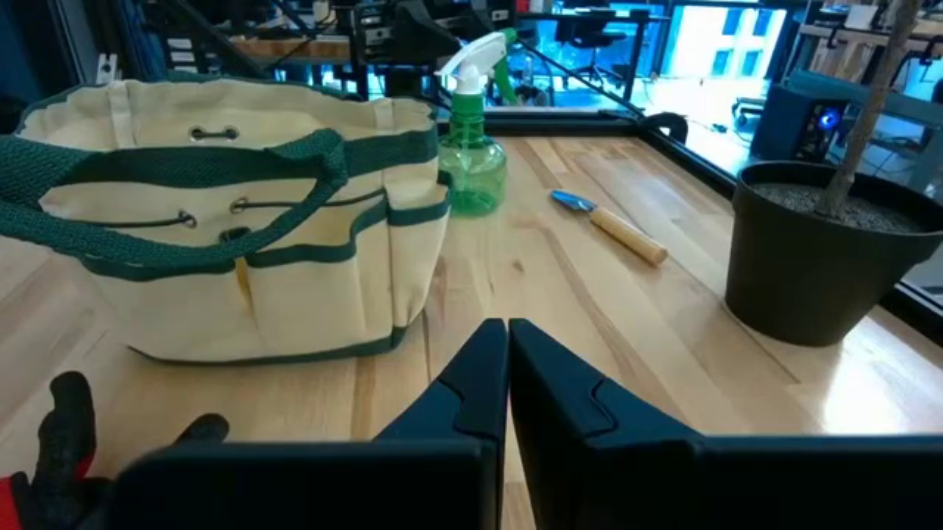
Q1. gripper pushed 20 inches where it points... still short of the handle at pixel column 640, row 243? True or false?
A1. false

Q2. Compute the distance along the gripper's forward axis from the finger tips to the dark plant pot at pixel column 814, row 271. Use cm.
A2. Close to 17.8 centimeters.

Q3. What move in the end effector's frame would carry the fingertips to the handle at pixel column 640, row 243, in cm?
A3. Using the gripper's own axes, the move from the fingertips to the handle at pixel column 640, row 243 is 14.1 centimeters to the right, 7.8 centimeters down and 31.0 centimeters forward.

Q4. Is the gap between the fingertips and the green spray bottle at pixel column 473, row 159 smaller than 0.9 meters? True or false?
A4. true

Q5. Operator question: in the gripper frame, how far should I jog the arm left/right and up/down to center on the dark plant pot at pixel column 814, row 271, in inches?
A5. Move 8.0 inches to the right and 2.1 inches down.

